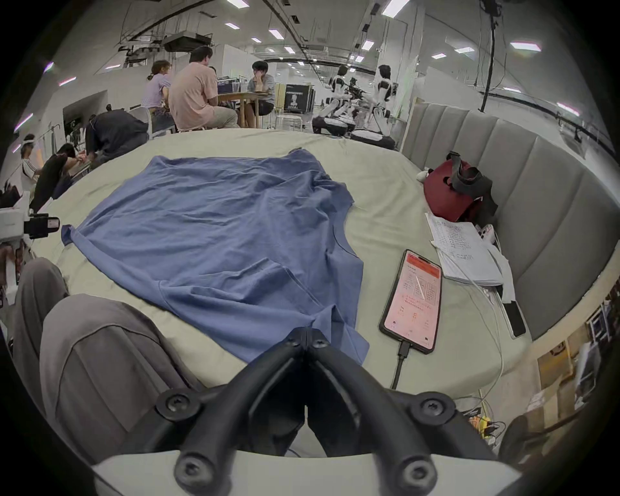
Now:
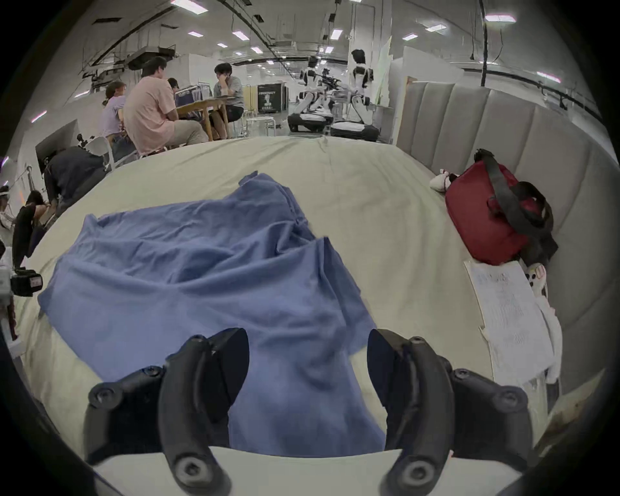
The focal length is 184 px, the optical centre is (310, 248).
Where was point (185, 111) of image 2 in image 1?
[222, 99]
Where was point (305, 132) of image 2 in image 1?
[328, 135]
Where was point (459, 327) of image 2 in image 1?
[412, 233]
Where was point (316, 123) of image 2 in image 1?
[338, 128]
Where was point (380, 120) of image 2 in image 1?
[398, 133]
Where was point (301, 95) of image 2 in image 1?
[328, 100]
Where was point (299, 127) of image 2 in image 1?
[322, 130]
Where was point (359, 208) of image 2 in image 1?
[360, 177]
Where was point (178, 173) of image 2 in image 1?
[233, 144]
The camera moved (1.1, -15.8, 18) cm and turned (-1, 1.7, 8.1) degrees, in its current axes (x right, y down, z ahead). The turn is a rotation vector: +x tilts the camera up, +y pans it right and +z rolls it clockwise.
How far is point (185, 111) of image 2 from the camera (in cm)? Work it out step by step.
Match in image 1: (222, 99)
Lens distortion: too large to triangulate
Estimated depth ≈ 118.0 cm
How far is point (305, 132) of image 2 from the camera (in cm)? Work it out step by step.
Match in image 1: (328, 135)
Lens distortion: too large to triangulate
Estimated depth ≈ 298.5 cm
